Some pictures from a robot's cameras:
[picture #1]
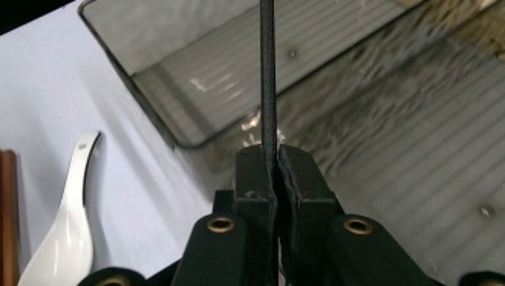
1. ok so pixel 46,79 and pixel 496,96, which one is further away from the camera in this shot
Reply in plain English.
It's pixel 46,79.
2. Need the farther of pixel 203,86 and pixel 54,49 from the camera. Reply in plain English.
Pixel 54,49 is further away.
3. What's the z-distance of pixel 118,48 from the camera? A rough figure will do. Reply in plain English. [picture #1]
Estimated at 10 inches.
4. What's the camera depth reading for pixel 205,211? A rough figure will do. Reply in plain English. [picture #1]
I'd say 9 inches.
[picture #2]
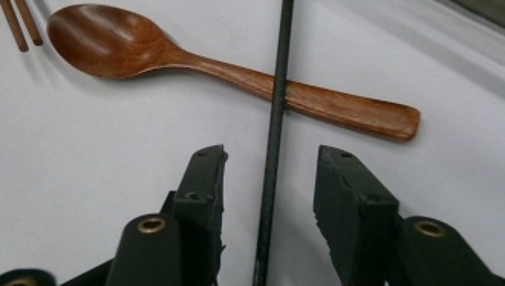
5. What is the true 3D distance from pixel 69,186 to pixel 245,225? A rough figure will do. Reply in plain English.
That's roughly 3 inches.
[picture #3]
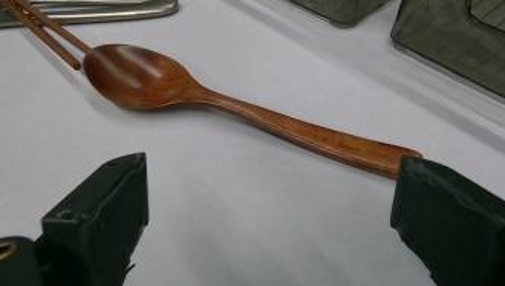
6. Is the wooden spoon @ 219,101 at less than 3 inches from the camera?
No.
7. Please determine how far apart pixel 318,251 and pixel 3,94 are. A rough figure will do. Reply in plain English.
About 8 inches, straight-line.
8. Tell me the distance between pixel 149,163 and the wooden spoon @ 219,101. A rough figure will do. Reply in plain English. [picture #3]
About 2 inches, straight-line.
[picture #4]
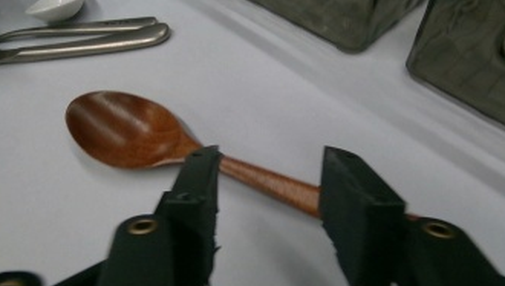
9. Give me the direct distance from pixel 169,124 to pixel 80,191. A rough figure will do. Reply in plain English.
Best guess: 2 inches.
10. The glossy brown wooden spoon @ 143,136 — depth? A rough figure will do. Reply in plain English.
The camera is 6 inches from the glossy brown wooden spoon @ 143,136.
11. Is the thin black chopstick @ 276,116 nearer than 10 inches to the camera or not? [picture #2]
Yes.
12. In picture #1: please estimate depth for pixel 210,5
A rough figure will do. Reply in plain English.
12 inches from the camera.
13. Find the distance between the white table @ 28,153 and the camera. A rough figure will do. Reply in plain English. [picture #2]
Roughly 6 inches from the viewpoint.
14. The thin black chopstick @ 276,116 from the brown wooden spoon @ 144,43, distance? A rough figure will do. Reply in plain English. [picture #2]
The distance is about 3 inches.
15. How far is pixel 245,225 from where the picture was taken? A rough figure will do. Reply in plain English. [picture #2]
The camera is 5 inches from pixel 245,225.
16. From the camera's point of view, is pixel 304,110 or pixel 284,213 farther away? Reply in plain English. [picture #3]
Pixel 304,110 lies farther out.
